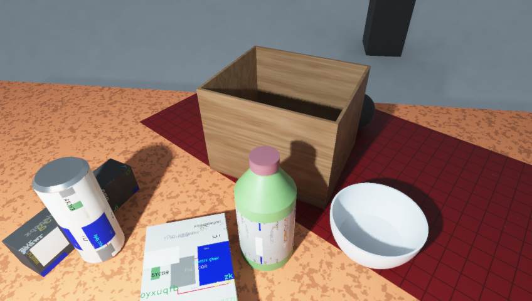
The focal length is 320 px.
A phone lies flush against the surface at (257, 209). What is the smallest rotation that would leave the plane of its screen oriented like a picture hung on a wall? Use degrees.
32 degrees
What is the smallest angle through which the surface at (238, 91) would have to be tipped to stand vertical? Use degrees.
0 degrees
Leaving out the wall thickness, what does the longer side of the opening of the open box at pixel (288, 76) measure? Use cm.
18.8 cm
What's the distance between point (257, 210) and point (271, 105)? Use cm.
31.9 cm
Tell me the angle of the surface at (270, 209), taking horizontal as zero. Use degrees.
57 degrees
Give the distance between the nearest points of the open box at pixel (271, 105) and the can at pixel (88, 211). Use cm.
16.0 cm
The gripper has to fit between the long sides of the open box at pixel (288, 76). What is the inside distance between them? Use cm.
16.0 cm
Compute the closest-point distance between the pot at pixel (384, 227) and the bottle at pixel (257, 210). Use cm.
4.5 cm
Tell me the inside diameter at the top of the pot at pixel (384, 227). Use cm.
10.8 cm
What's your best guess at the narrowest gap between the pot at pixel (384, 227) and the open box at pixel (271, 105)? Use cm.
1.7 cm
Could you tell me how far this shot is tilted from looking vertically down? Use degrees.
50 degrees
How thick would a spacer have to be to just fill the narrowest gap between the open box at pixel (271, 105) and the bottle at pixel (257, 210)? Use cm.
5.8 cm
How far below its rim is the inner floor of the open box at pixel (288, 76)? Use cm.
14.3 cm
